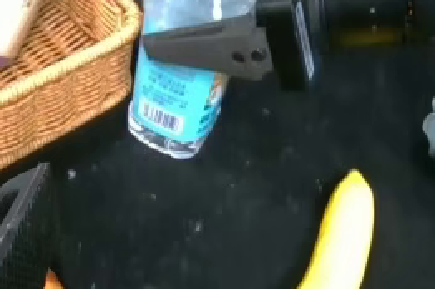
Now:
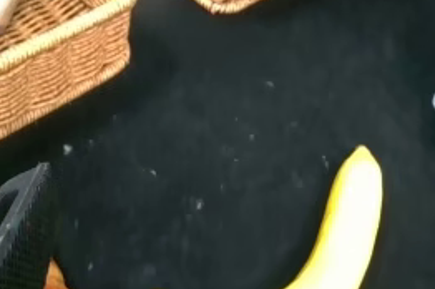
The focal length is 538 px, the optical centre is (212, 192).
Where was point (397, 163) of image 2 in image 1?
[389, 186]
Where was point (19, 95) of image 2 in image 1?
[26, 123]
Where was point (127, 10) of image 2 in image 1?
[128, 43]
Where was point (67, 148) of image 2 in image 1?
[71, 173]
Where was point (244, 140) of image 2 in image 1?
[241, 165]
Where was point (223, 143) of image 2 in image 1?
[221, 168]
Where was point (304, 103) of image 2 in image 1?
[299, 129]
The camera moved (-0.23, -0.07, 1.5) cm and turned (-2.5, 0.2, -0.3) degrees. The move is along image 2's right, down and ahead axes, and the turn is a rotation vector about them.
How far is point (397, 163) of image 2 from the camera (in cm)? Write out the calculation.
Match in image 1: (389, 186)
Lens distortion: small
Corrected for the turn = (389, 186) rotated by (2.5, -0.2, 0.3) degrees = (387, 163)
Shift in x = 387 - 397 = -10 px
Pixels from centre = 387 - 212 = 175 px
Depth = (focal length * move right - pixels from centre * move ahead) / shift = (538 * (-0.23) - 175 * 1.5) / (-10) = (-123.74 - 262.5) / (-10) = -386.24 / (-10) = 38.6 cm
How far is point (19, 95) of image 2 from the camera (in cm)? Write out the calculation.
Match in image 1: (26, 123)
Lens distortion: small
Corrected for the turn = (26, 123) rotated by (2.5, -0.2, 0.3) degrees = (23, 98)
Shift in x = 23 - 19 = 4 px, too small to triangulate
Estimated depth ≈ 31.9 cm
